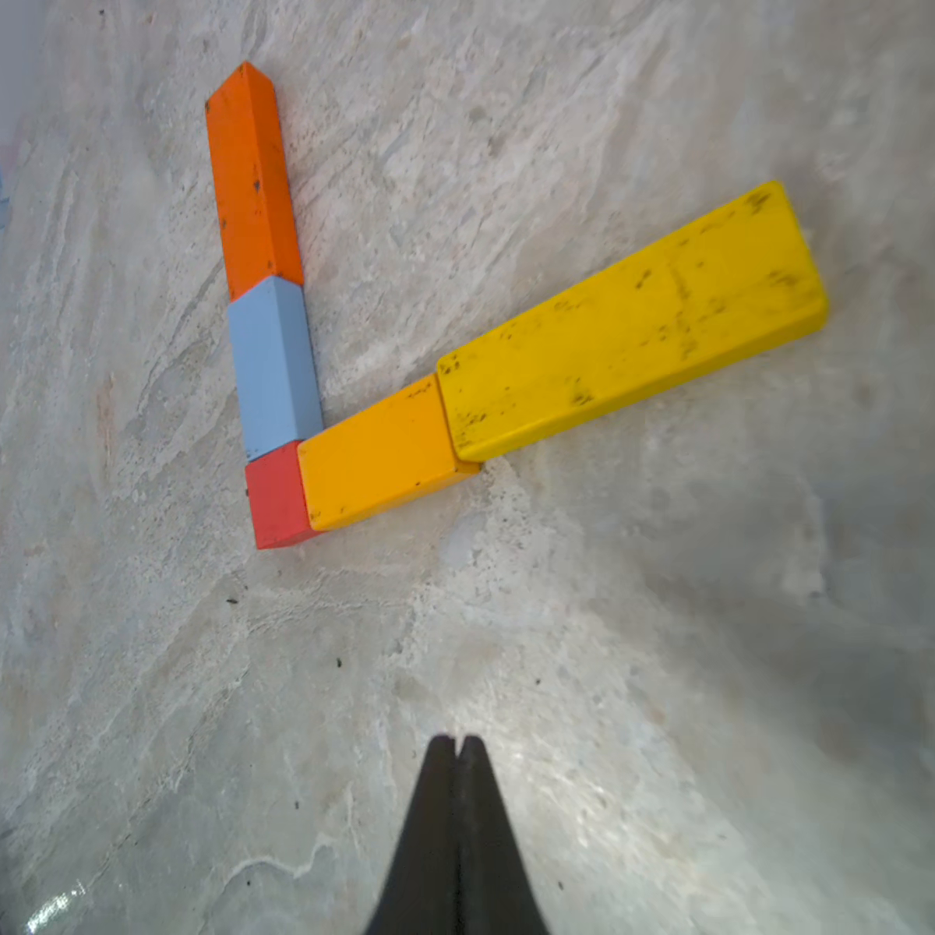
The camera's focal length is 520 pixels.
7 centimetres of clearance, enough for the yellow rectangular end brick at pixel (716, 294)?
=> yep
I'd like to know which is nearer the camera: the orange block at pixel (259, 235) or the yellow rectangular end brick at pixel (716, 294).
=> yellow rectangular end brick
